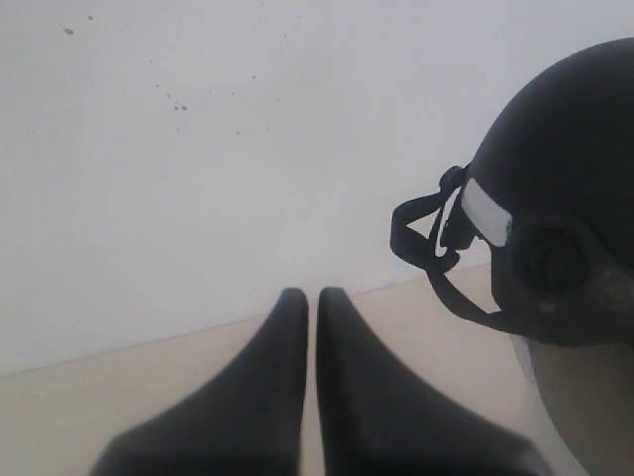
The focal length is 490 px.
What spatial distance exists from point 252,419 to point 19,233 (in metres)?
0.638

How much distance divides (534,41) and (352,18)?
268 millimetres

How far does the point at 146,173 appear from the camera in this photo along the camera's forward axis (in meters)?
0.609

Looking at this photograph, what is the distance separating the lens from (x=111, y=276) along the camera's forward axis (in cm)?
64.8

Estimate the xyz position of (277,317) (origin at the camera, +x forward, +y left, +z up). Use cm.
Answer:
(9.9, 0.8, -2.1)

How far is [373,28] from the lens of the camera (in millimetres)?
615

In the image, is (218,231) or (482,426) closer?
(482,426)

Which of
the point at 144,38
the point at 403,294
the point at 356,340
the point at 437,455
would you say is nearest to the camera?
the point at 437,455

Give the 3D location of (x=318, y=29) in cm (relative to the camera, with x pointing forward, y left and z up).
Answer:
(59.9, -0.4, 22.8)

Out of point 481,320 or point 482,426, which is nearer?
point 482,426

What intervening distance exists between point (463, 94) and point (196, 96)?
363 mm

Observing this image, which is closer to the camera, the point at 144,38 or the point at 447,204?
the point at 447,204

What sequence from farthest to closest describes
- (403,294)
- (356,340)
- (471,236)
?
(403,294) > (471,236) > (356,340)

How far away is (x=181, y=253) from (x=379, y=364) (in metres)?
0.616

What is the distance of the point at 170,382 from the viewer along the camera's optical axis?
618mm

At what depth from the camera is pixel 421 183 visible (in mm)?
725

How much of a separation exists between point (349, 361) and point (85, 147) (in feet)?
1.899

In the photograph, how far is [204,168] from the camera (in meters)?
0.628

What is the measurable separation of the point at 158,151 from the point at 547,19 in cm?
54.7

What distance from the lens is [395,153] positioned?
69.4 centimetres

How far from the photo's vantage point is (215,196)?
0.647 meters

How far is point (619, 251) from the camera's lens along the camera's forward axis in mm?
214

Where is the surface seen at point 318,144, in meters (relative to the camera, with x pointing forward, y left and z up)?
(0.658, -0.004, 0.097)
